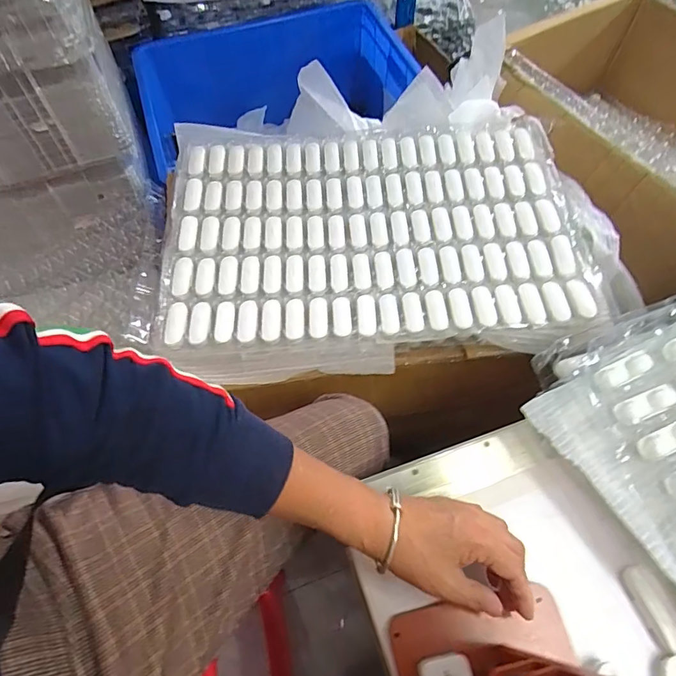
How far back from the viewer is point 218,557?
0.40 m

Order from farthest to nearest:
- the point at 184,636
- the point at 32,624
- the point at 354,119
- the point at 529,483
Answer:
1. the point at 354,119
2. the point at 529,483
3. the point at 184,636
4. the point at 32,624

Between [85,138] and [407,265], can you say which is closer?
[407,265]

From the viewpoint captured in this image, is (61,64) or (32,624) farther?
(61,64)

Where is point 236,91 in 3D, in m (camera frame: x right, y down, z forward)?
(-0.265, -0.647, 1.200)

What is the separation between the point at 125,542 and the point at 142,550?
0.049 ft

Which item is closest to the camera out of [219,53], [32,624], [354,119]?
[32,624]

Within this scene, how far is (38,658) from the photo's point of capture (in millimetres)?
284

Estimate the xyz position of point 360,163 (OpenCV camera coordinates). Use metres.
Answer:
(0.036, -0.281, 0.738)

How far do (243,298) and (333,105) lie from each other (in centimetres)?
45.3

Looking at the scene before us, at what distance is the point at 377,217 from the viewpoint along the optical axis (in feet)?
2.26

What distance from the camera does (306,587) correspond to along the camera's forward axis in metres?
0.84

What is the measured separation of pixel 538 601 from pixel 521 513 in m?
0.07

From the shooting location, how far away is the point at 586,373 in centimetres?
41.9

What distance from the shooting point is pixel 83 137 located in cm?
72.5

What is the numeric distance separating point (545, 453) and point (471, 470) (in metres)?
0.08

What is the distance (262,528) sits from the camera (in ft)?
1.37

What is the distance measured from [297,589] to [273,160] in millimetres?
752

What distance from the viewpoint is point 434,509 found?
0.35 meters

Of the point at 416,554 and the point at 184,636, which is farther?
the point at 184,636

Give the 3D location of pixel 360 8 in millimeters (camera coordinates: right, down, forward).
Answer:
(54, -810, 1125)

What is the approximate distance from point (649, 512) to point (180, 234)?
62.9cm

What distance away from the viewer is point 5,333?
0.23m
